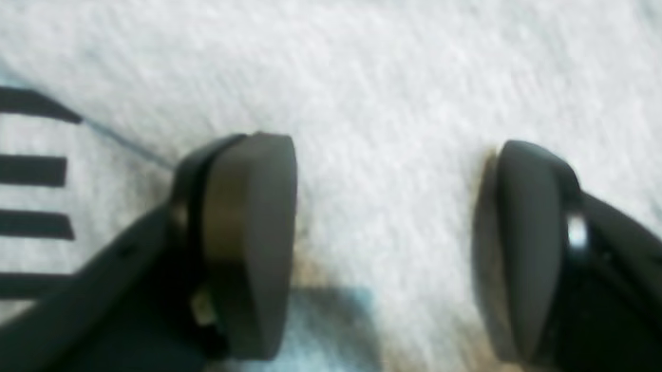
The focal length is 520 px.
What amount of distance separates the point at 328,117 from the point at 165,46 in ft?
0.119

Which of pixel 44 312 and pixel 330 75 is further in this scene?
pixel 330 75

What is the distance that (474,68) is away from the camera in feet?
0.376

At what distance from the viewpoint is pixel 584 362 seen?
0.257ft

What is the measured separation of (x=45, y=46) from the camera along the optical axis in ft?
0.376

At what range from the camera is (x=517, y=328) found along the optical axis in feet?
0.304

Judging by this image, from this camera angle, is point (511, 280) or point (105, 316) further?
point (511, 280)

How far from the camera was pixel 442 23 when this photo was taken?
0.115 meters

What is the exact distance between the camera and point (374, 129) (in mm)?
114

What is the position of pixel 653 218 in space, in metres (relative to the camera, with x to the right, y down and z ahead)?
(0.073, 0.007, 0.109)

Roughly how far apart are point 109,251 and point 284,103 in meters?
0.047

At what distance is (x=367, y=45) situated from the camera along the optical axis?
11.5cm

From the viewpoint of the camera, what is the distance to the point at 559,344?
0.274ft

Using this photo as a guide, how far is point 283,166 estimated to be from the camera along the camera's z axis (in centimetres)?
9.6

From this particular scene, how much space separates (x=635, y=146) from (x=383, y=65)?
0.198 feet

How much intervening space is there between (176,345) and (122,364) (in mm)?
13

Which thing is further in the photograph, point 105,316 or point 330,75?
point 330,75

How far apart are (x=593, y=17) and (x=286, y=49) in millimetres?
70

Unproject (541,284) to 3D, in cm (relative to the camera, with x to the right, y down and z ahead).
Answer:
(3.5, 1.6, 8.3)

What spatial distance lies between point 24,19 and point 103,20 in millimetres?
15

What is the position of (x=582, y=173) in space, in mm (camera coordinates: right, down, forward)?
(57, -3, 112)
